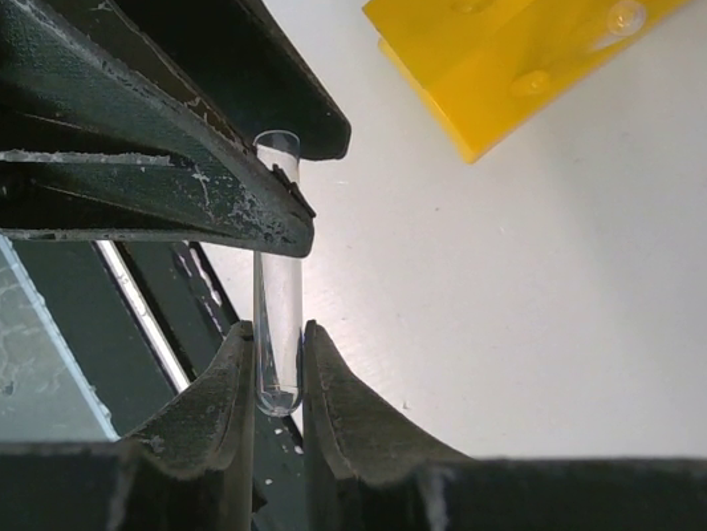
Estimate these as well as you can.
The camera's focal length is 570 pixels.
What's the range from the camera to the surface at (40, 377)? No need to be exact. Don't use digits. Answer: three hundred eighty millimetres
Say which is more distant from the camera: the surface at (137, 380) or the surface at (243, 45). Answer: the surface at (137, 380)
Depth of the surface at (126, 141) from the viewer? No need to be exact. Don't use digits. Answer: one hundred nineteen millimetres
